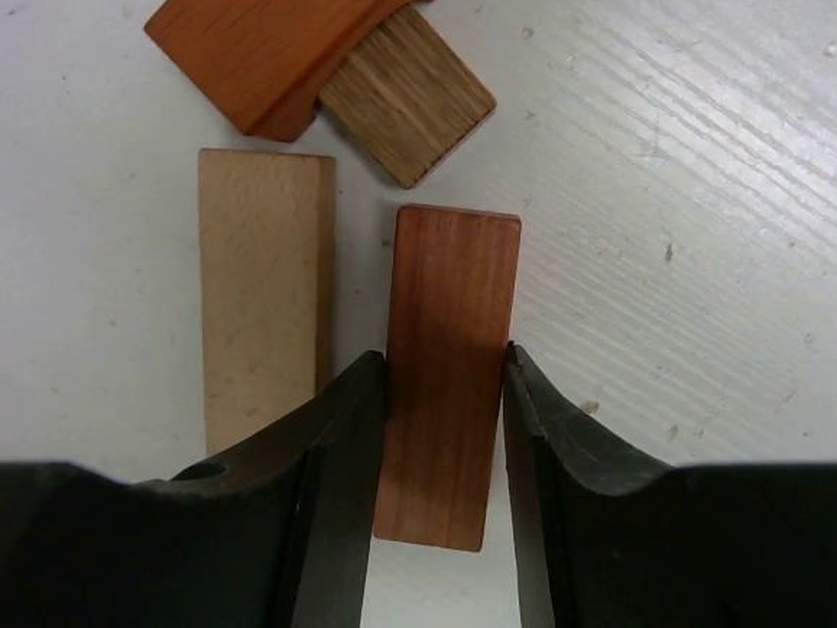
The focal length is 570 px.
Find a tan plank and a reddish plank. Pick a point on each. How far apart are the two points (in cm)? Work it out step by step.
Tan plank: at (260, 281), depth ≈ 13.9 cm
Reddish plank: at (451, 281), depth ≈ 13.2 cm
Offset across the image ≈ 4.7 cm
Depth offset = 13.9 − 13.2 = 0.7 cm
Straight-line distance = √(offset across the image² + depth offset²) = √(4.7² + 0.7²) = 4.8 cm
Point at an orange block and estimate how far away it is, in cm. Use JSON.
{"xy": [297, 13], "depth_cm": 11.3}
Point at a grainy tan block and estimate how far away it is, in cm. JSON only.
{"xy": [408, 100], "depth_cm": 12.8}
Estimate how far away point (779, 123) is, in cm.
13.8
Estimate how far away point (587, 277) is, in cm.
14.7
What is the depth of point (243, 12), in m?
0.11
